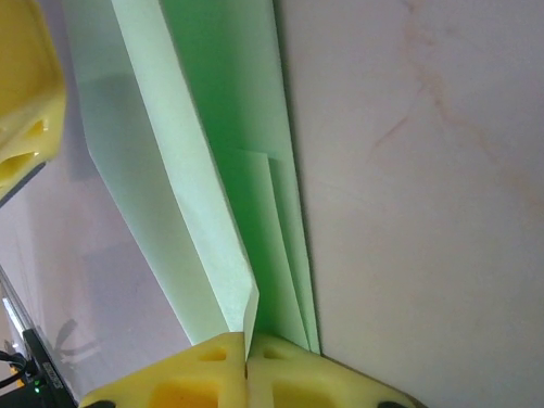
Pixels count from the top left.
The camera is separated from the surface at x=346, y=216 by 7 centimetres.
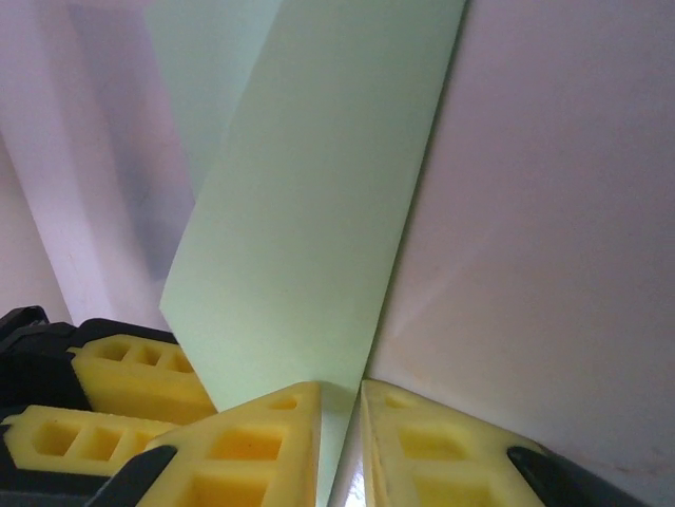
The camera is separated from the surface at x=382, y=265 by 7 centimetres.
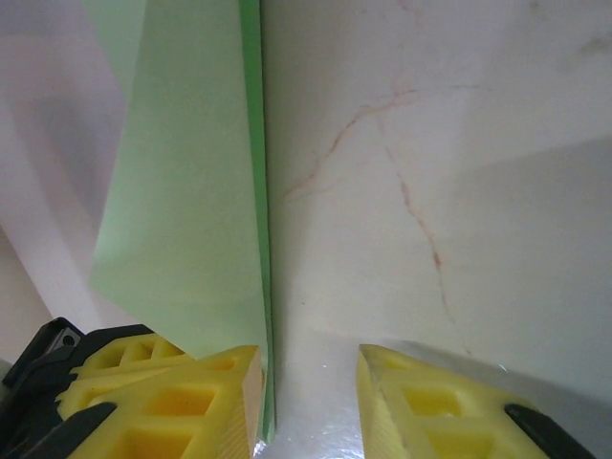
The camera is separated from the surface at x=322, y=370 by 13 centimetres.
